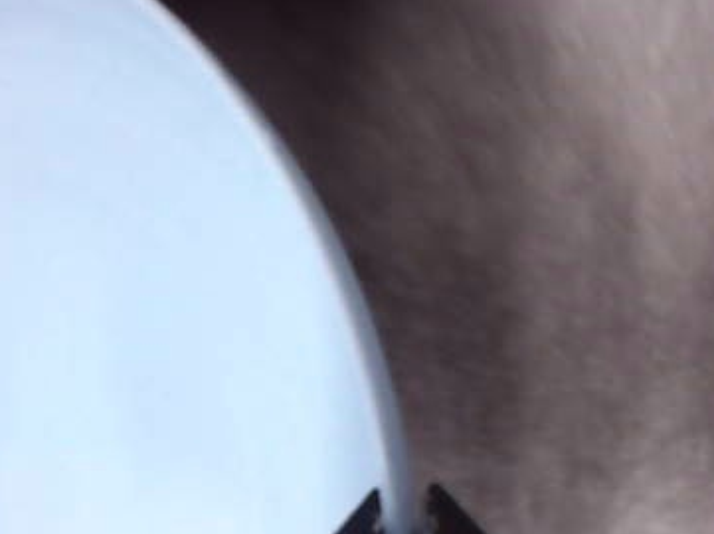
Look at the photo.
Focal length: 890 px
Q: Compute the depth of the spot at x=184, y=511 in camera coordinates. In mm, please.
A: 165
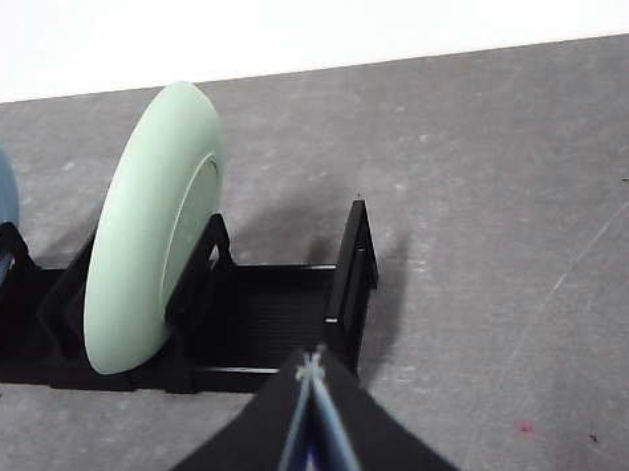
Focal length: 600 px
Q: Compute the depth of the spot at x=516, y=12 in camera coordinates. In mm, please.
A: 728
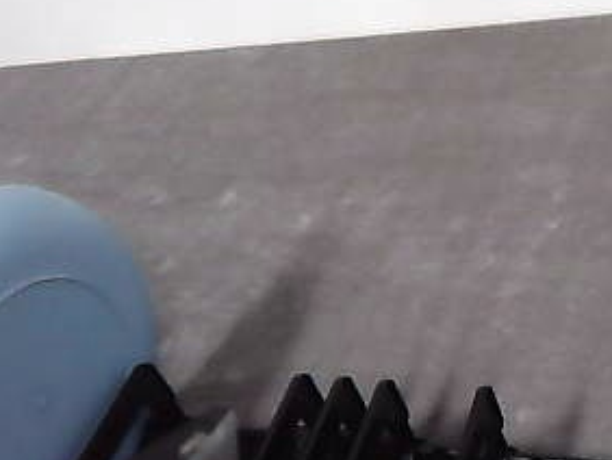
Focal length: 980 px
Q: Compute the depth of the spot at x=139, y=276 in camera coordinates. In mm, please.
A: 506
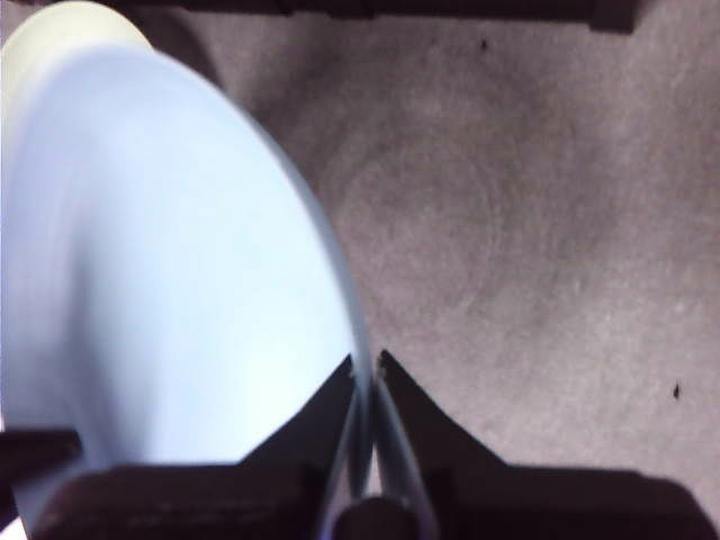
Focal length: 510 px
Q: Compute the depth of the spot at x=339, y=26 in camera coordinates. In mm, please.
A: 266
